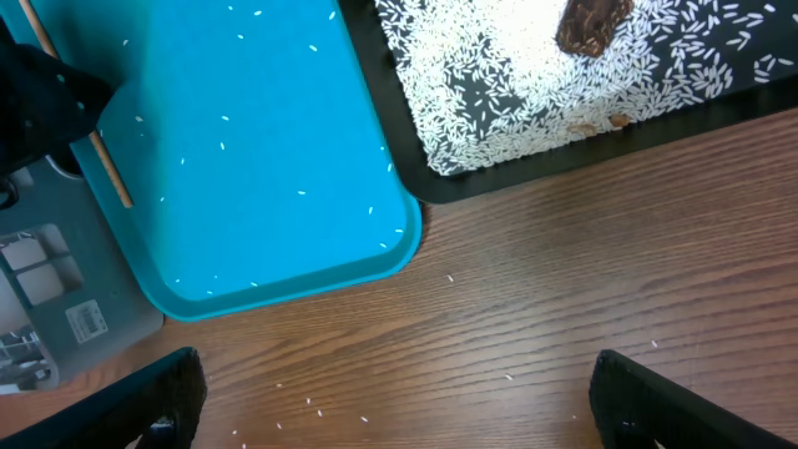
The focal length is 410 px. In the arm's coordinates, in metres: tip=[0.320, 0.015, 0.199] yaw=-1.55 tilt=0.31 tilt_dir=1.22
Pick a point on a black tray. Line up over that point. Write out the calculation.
Black tray: at (474, 188)
Where the gripper would land: (479, 190)
Error right in the picture ≈ -0.004 m
Error up in the picture ≈ 0.000 m
Picture right, in the arm's axes = (cos(yaw), sin(yaw)) = (cos(-1.55), sin(-1.55)) = (0.021, -1.000)
Picture up, in the arm's axes = (-sin(yaw), cos(yaw)) = (1.000, 0.021)
Move = error right · picture right + error up · picture up = -0.004 · (0.021, -1.000) + 0.000 · (1.000, 0.021) = (0.000, 0.004) m
Goal = tip + move = (0.320, 0.015) + (0.000, 0.004) = (0.320, 0.019) m
Distance to move = √(0.000² + 0.004²) = 0.004 m
Already lined up (within 0.02 m)? 0.004 < 0.02, so yes
